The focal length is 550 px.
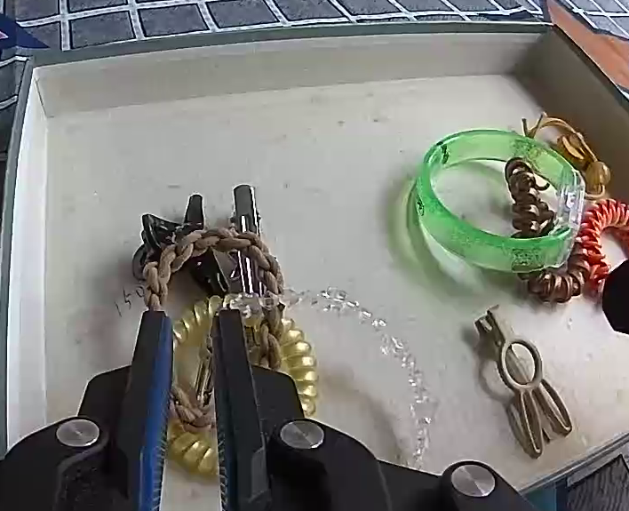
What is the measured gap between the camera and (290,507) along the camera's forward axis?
2.89 inches

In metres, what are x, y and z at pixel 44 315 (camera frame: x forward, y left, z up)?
(0.175, 0.093, -0.023)

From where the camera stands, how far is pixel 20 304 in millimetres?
159

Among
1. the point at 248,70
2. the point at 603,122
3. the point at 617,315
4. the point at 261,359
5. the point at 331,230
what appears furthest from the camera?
the point at 603,122

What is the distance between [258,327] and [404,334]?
0.181 feet

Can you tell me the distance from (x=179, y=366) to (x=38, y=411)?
4.7cm

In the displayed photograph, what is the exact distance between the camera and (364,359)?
0.19 m

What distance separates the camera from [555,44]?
28.9 centimetres

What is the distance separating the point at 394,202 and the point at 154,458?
0.561 feet

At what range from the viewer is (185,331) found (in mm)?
167

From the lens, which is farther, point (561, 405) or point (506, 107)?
point (506, 107)

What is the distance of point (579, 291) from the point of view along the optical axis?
208mm

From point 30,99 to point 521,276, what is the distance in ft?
0.70

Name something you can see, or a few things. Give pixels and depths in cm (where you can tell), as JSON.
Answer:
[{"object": "yellow spiral hair tie", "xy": [292, 362]}, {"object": "tray", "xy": [23, 202], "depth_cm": 17.3}, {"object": "clear beaded bracelet", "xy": [386, 343]}, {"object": "braided tan cord bracelet", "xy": [176, 258]}]

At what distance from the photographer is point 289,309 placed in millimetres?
193

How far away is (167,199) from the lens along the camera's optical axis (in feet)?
0.70

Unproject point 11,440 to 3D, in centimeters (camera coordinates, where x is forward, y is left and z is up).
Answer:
(12.3, 7.7, -5.2)

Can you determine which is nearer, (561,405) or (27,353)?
(27,353)
